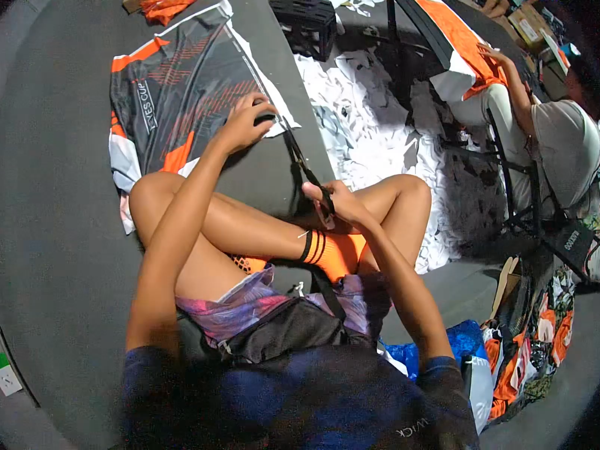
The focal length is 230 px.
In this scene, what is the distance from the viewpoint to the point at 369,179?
0.832 metres

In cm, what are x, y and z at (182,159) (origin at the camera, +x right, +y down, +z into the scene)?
(-25.1, -14.3, 43.5)

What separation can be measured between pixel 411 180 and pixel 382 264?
218mm

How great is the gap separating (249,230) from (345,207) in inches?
6.66

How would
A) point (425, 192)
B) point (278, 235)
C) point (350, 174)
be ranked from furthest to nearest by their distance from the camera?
point (350, 174)
point (425, 192)
point (278, 235)

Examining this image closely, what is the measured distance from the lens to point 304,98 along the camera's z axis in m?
0.491

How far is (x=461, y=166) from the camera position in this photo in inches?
36.33

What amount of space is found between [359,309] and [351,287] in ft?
0.162

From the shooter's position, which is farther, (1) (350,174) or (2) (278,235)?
(1) (350,174)

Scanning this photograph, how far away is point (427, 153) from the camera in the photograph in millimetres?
915

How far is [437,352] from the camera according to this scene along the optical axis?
0.898 feet

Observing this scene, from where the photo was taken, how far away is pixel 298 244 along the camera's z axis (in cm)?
43.5

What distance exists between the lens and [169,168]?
1.395ft

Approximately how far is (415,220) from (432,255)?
1.929 ft

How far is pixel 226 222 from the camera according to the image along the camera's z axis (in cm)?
38.5

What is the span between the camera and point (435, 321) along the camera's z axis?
307 mm

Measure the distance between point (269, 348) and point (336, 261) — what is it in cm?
21.2

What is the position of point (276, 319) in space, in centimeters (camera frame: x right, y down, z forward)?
(-4.0, 17.0, 39.1)

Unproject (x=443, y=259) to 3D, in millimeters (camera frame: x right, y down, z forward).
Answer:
(666, 155, 909)

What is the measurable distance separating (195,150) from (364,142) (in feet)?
2.144

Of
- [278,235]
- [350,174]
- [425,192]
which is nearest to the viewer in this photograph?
[278,235]

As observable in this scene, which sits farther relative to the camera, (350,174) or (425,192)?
(350,174)

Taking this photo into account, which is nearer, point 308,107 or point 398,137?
point 308,107
